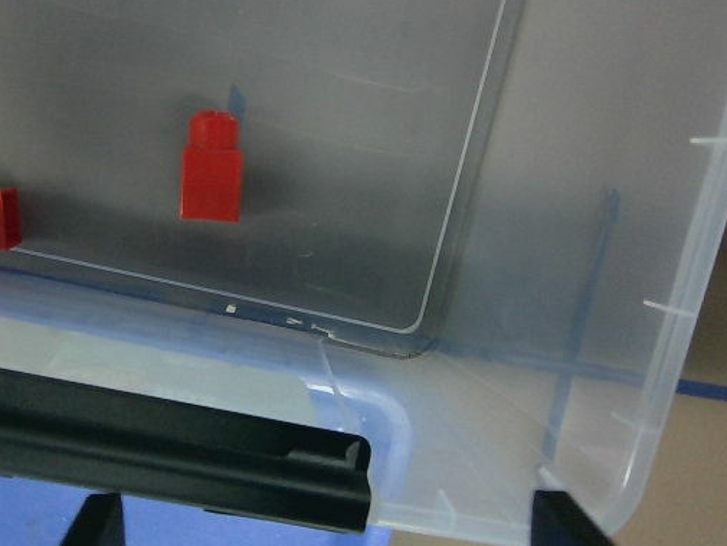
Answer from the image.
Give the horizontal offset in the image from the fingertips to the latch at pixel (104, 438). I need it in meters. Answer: Left by 0.07 meters
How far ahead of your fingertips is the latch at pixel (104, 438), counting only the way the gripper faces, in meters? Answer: 0.06 meters
